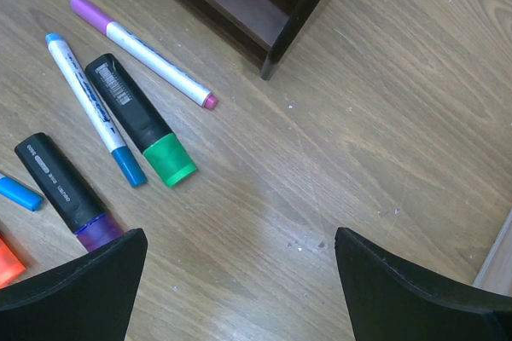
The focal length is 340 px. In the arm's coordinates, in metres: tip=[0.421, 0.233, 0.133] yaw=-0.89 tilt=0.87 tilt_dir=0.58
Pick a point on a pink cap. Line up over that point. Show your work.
Pink cap: pixel (80, 4)
Where the gripper would land: (227, 216)
Error right in the image ≈ -0.104 m
Error up in the image ≈ 0.154 m
Image right, in the arm's axes = (cos(yaw), sin(yaw)) = (cos(-0.89), sin(-0.89)) = (0.629, -0.777)
Image up, in the arm's axes = (-sin(yaw), cos(yaw)) = (0.777, 0.629)
Move = error right * image right + error up * image up = -0.104 * (0.629, -0.777) + 0.154 * (0.777, 0.629) = (0.054, 0.178) m
Target = tip + move = (0.421, 0.233) + (0.054, 0.178) = (0.475, 0.411) m
Length of the move = sqrt(0.054^2 + 0.178^2) = 0.186 m
Lined up already (within 0.02 m)? 0.186 >= 0.02, so no
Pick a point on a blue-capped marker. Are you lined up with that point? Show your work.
Blue-capped marker: pixel (63, 55)
Where the gripper would land: (227, 216)
Error right in the image ≈ -0.117 m
Error up in the image ≈ 0.118 m
Image right, in the arm's axes = (cos(yaw), sin(yaw)) = (cos(-0.89), sin(-0.89)) = (0.629, -0.777)
Image up, in the arm's axes = (-sin(yaw), cos(yaw)) = (0.777, 0.629)
Move = error right * image right + error up * image up = -0.117 * (0.629, -0.777) + 0.118 * (0.777, 0.629) = (0.018, 0.165) m
Target = tip + move = (0.421, 0.233) + (0.018, 0.165) = (0.439, 0.398) m
Length of the move = sqrt(0.018^2 + 0.165^2) = 0.166 m
Lined up (within 0.02 m)? 0.166 >= 0.02, so no
